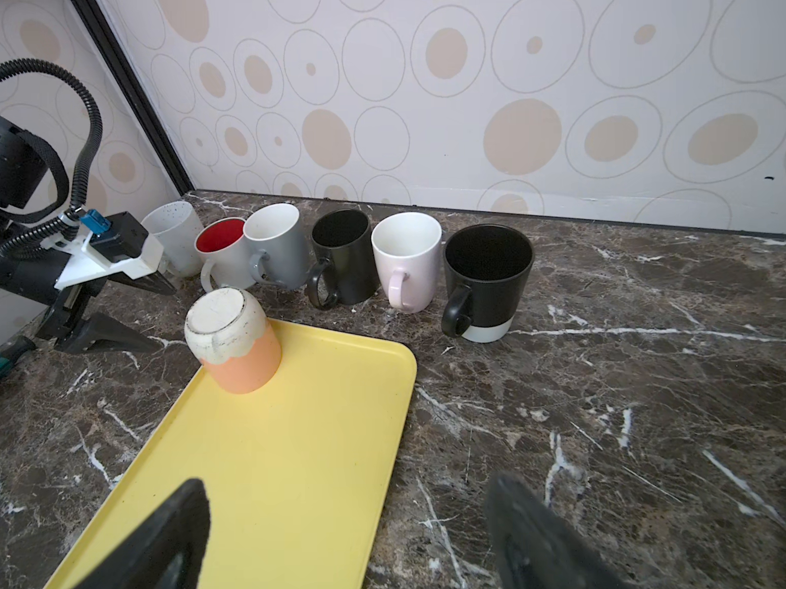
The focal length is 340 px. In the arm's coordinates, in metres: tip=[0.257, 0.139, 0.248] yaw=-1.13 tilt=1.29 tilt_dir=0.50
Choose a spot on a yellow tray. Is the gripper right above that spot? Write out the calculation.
Yellow tray: pixel (290, 450)
Going straight down, the gripper lands: below the image
Gap right in the image: about -0.107 m
Gap up in the image: about 0.122 m
Image right, in the arm's axes = (cos(yaw), sin(yaw)) = (cos(-1.13), sin(-1.13)) = (0.427, -0.904)
Image up, in the arm's axes = (-sin(yaw), cos(yaw)) = (0.904, 0.427)
Move = gap right * image right + gap up * image up = -0.107 * (0.427, -0.904) + 0.122 * (0.904, 0.427) = (0.065, 0.149) m
New position = tip + move = (0.257, 0.139) + (0.065, 0.149) = (0.322, 0.288) m
Length of the move = sqrt(0.065^2 + 0.149^2) = 0.163 m
Lined up (within 0.02 m)? 0.163 >= 0.02, so no
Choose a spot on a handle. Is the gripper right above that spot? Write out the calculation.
Handle: pixel (456, 320)
Going straight down, the gripper lands: below the image
Gap right in the image: about 0.079 m
Gap up in the image: about 0.195 m
Image right, in the arm's axes = (cos(yaw), sin(yaw)) = (cos(-1.13), sin(-1.13)) = (0.427, -0.904)
Image up, in the arm's axes = (-sin(yaw), cos(yaw)) = (0.904, 0.427)
Move = gap right * image right + gap up * image up = 0.079 * (0.427, -0.904) + 0.195 * (0.904, 0.427) = (0.210, 0.012) m
New position = tip + move = (0.257, 0.139) + (0.210, 0.012) = (0.467, 0.151) m
Length of the move = sqrt(0.210^2 + 0.012^2) = 0.210 m
Lined up (within 0.02 m)? 0.210 >= 0.02, so no
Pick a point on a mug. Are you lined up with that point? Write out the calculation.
Mug: pixel (487, 252)
Going straight down, the gripper lands: below the image
Gap right in the image: about 0.133 m
Gap up in the image: about 0.285 m
Image right, in the arm's axes = (cos(yaw), sin(yaw)) = (cos(-1.13), sin(-1.13)) = (0.427, -0.904)
Image up, in the arm's axes = (-sin(yaw), cos(yaw)) = (0.904, 0.427)
Move = gap right * image right + gap up * image up = 0.133 * (0.427, -0.904) + 0.285 * (0.904, 0.427) = (0.314, 0.001) m
New position = tip + move = (0.257, 0.139) + (0.314, 0.001) = (0.571, 0.140) m
Length of the move = sqrt(0.314^2 + 0.001^2) = 0.314 m
Lined up (within 0.02 m)? 0.314 >= 0.02, so no
